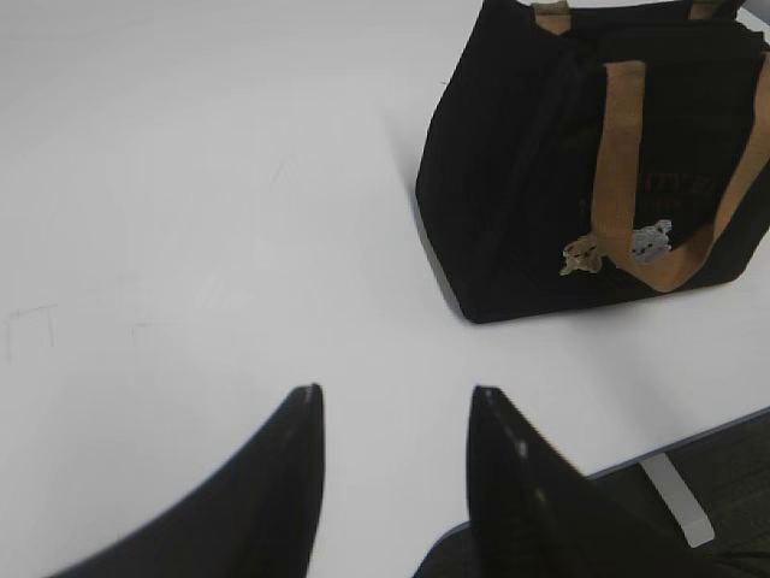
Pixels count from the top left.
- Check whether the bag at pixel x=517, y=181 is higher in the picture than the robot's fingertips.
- yes
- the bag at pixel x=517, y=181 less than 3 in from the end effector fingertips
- no
